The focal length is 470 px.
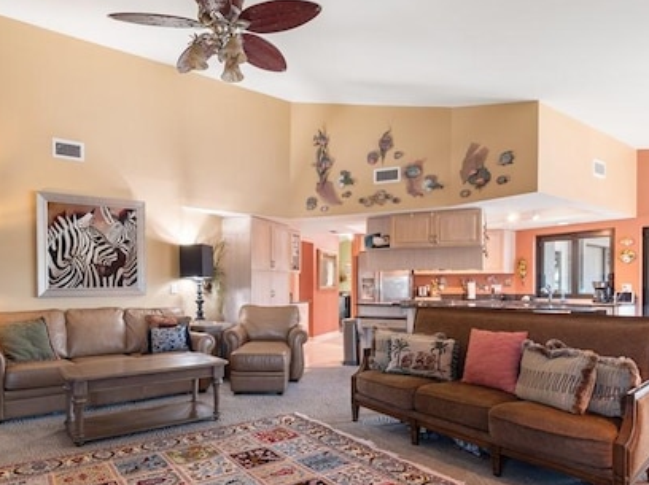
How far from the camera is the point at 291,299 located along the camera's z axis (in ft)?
26.2

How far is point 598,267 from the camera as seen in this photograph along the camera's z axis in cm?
774

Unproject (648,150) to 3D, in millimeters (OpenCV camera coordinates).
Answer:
(4554, -1253, 7102)

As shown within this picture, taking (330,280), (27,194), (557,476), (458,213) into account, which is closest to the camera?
(557,476)

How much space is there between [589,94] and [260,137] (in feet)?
13.3

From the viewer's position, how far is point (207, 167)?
640cm

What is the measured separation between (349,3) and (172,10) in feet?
5.42

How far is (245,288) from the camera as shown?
21.5 feet

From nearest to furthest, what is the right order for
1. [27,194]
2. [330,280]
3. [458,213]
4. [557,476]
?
1. [557,476]
2. [27,194]
3. [458,213]
4. [330,280]

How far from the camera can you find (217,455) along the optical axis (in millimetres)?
3087

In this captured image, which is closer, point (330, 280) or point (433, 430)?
point (433, 430)

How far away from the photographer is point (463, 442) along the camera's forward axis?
127 inches

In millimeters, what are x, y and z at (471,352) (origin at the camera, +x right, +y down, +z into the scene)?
(1074, 818, 3441)

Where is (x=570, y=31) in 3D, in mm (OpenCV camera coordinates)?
(1869, -1589, 3926)

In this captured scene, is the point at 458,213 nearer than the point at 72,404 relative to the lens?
No

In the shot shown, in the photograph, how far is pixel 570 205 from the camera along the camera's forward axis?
20.5 feet

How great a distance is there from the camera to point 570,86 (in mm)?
5023

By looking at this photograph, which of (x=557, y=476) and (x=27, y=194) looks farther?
(x=27, y=194)

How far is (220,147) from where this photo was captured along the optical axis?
6.54 meters

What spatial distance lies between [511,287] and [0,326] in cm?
764

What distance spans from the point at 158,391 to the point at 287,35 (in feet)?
12.2

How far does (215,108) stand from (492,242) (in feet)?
16.5

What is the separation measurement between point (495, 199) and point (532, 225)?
102 inches
